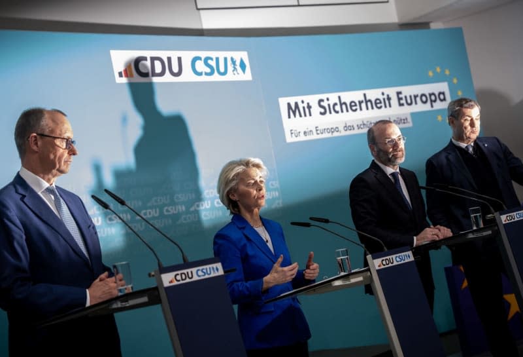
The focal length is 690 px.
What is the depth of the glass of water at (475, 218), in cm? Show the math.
Edges: (474, 207), (479, 228)
Real span ≈ 13.9 cm
Span in pixels = √((479 − 474)² + (228 − 207)²) = 22 px
Depth = focal length × real span / span in pixels = 690 × 13.9 / 22 = 436.0 cm
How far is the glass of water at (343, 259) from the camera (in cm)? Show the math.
Edges: (340, 248), (346, 273)
Real span ≈ 13.6 cm
Span in pixels = √((346 − 340)² + (273 − 248)²) = 26 px
Depth = focal length × real span / span in pixels = 690 × 13.6 / 26 = 360.9 cm
